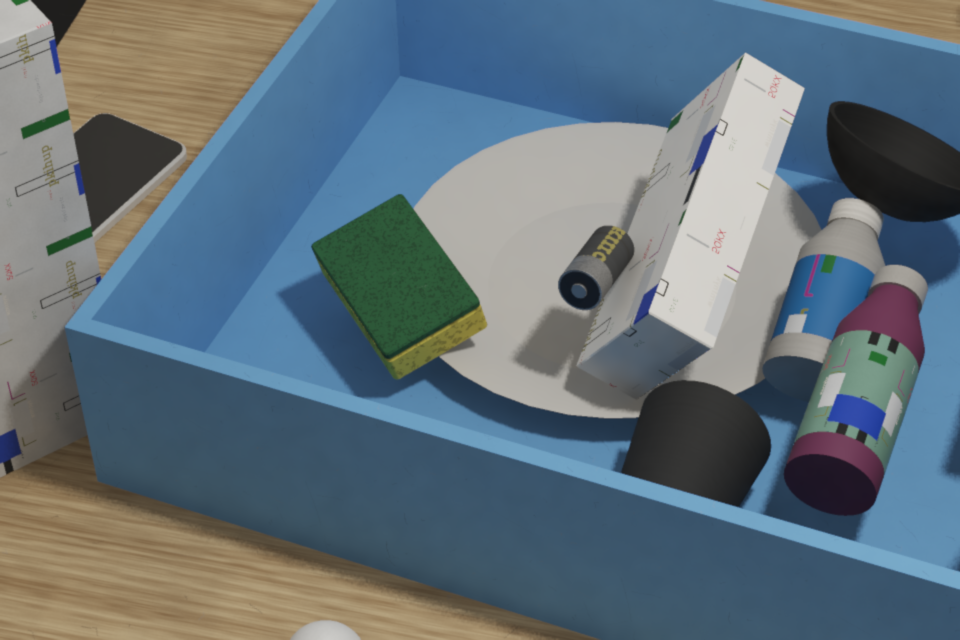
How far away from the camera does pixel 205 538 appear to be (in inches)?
46.78

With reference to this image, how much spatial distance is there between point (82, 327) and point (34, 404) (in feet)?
0.30

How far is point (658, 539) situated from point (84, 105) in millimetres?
585

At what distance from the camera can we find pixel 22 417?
1205mm

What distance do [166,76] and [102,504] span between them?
38.1 centimetres

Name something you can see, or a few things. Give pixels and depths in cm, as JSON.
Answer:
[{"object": "battery", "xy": [596, 267], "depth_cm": 118.9}]

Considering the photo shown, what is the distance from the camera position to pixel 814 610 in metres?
1.05

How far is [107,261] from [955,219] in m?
0.52

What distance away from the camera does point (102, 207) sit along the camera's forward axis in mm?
1373

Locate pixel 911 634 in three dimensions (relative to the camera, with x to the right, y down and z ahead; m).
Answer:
(0.203, 0.148, 1.034)

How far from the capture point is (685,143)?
1.25 meters

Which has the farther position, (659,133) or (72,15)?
(72,15)

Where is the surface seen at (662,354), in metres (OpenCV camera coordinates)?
(0.098, 0.018, 1.176)

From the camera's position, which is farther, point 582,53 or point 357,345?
point 582,53

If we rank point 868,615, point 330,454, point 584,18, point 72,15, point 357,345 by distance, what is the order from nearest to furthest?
point 868,615 → point 330,454 → point 357,345 → point 584,18 → point 72,15

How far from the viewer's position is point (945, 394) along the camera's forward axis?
4.098 feet

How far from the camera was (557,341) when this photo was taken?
1281 mm

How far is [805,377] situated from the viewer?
3.955 feet
